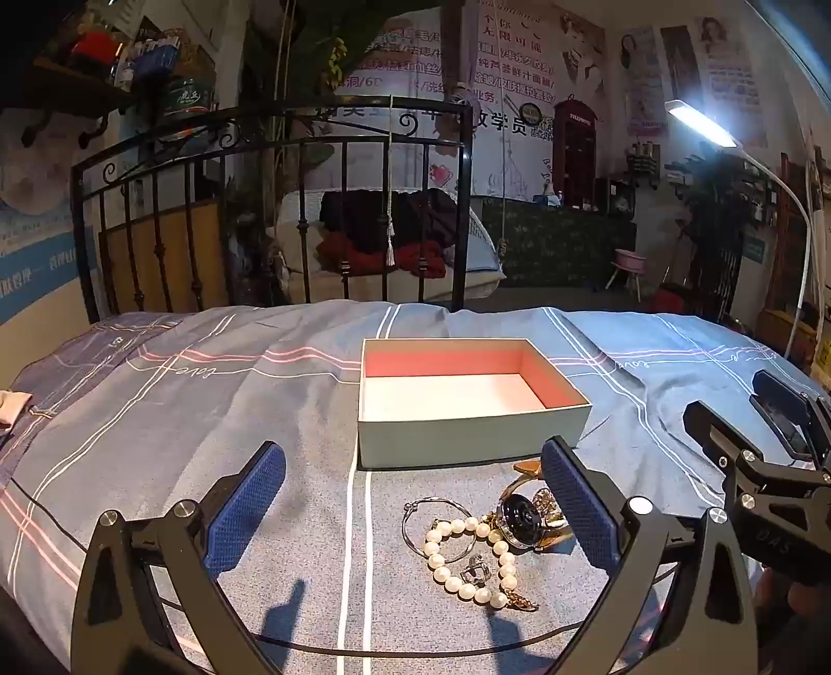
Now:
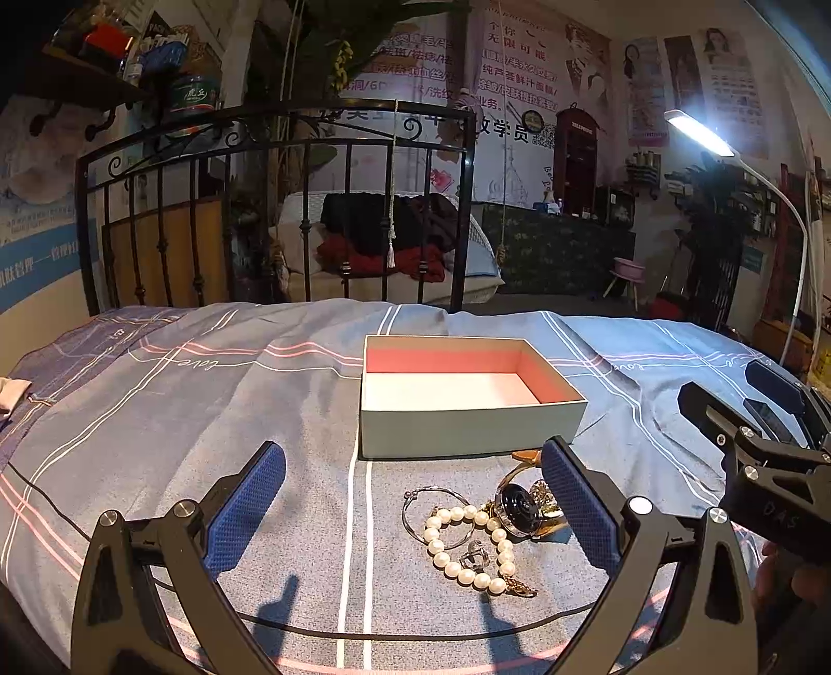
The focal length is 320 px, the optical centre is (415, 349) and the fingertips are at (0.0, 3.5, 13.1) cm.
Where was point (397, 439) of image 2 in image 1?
[397, 448]
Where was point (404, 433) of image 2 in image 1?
[404, 442]
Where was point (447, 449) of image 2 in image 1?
[448, 457]
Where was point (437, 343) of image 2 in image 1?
[437, 345]
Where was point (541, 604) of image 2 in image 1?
[543, 618]
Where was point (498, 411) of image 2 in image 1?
[500, 418]
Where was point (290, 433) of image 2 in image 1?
[288, 443]
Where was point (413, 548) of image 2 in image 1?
[413, 562]
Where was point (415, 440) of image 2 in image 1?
[415, 449]
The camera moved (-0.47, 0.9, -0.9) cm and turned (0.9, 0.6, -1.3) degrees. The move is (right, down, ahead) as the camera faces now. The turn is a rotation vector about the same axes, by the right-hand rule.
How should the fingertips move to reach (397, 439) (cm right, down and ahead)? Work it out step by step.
In image 1: (397, 448)
Lens distortion: too large to triangulate
Depth ≈ 24.1 cm
Right of the camera = (x − centre x) × depth ÷ focal length = (397 − 415) × 24.1 ÷ 320 = -1.4 cm
Down from the camera = (y − centre y) × depth ÷ focal length = (439 − 349) × 24.1 ÷ 320 = 6.8 cm
Offset = (right, down, depth) − fingertips = (-1.4, 6.8, 24.1) − (0.0, 3.5, 13.1) = (-1.4, 3.3, 11.0) cm
Between the fingers? no
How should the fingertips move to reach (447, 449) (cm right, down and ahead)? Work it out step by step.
In image 1: (448, 457)
Lens distortion: too large to triangulate
Depth ≈ 25.1 cm
Right of the camera ≈ 2.6 cm
Down from the camera ≈ 8.1 cm
Offset = (right, down, depth) − fingertips = (2.6, 8.1, 25.1) − (0.0, 3.5, 13.1) = (2.6, 4.6, 12.0) cm
Between the fingers? no
